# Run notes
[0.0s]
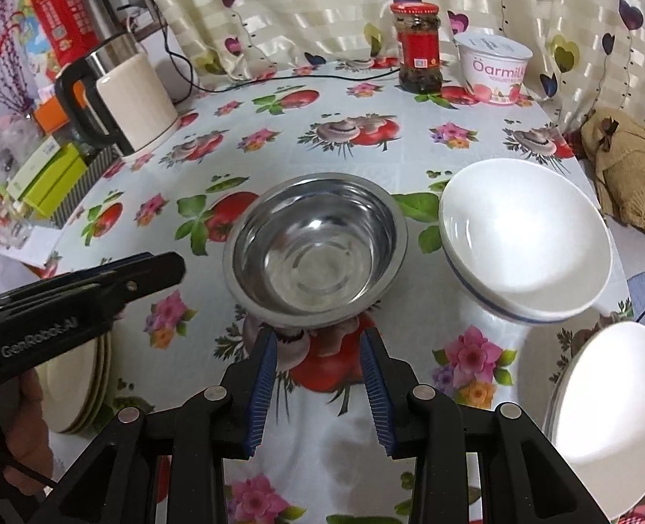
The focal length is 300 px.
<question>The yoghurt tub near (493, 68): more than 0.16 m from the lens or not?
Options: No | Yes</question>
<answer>Yes</answer>
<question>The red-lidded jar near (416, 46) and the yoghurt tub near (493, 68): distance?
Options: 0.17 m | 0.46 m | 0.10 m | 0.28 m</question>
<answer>0.10 m</answer>
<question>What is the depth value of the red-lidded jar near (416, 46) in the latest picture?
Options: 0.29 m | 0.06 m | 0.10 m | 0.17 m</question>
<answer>0.29 m</answer>
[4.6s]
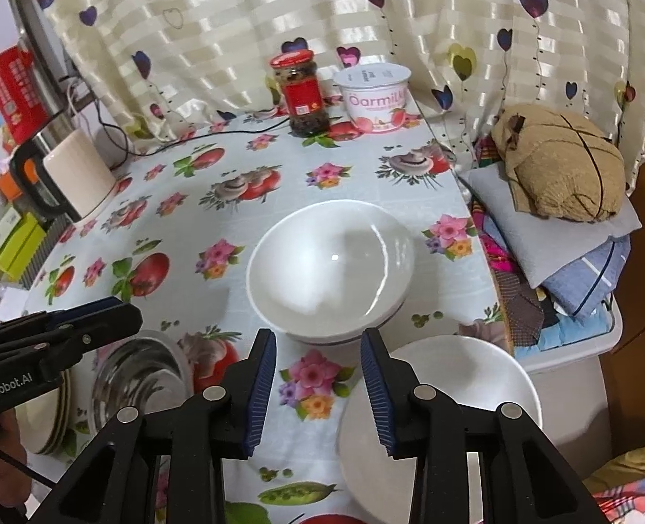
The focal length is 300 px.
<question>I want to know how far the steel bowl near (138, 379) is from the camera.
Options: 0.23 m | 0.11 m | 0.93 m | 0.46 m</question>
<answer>0.23 m</answer>
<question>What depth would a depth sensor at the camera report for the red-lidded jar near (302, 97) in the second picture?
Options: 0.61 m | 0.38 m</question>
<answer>0.38 m</answer>
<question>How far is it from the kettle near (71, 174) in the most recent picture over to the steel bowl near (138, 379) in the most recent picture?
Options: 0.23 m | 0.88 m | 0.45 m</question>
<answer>0.45 m</answer>
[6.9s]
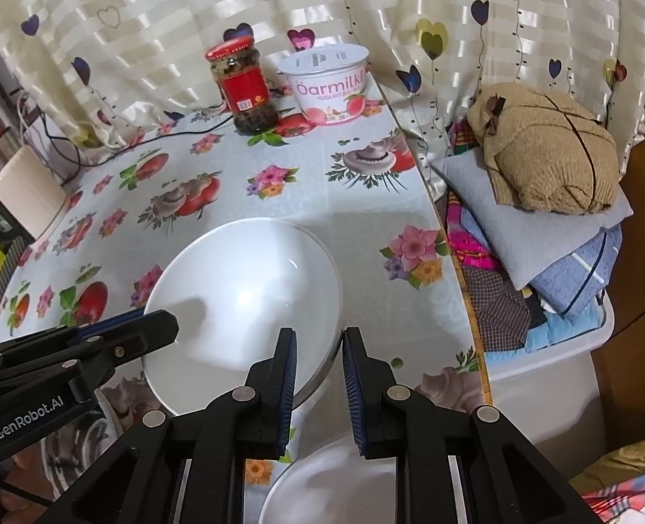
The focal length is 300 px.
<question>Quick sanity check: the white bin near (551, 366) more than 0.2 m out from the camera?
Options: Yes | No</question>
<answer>Yes</answer>
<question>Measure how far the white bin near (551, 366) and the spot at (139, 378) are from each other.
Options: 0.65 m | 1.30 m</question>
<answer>0.65 m</answer>
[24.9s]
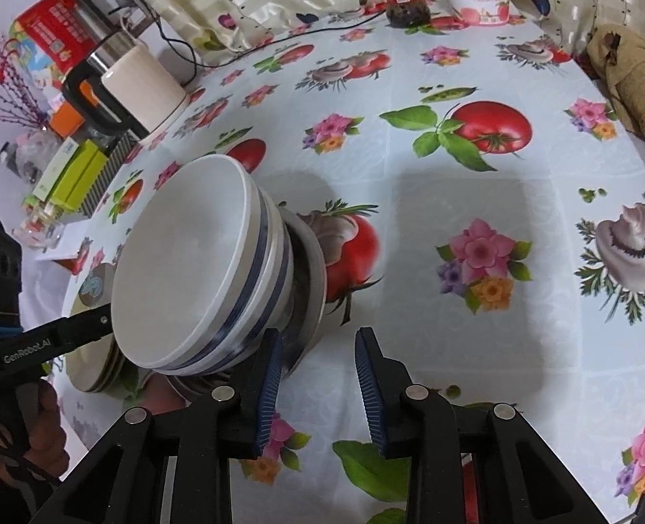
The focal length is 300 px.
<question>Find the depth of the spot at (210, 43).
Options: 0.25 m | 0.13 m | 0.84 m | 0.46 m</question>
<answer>0.46 m</answer>
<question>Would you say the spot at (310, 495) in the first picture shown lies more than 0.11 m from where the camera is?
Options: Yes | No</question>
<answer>Yes</answer>
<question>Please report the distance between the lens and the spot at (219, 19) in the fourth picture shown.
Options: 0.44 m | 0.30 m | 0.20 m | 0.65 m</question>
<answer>0.44 m</answer>
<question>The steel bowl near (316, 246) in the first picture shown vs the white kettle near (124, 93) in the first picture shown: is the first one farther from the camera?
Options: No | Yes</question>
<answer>No</answer>
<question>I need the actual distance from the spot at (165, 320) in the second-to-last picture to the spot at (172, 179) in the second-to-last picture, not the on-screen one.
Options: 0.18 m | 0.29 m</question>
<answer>0.29 m</answer>
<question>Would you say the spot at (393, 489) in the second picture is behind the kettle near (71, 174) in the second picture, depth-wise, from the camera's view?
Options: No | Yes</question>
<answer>No</answer>
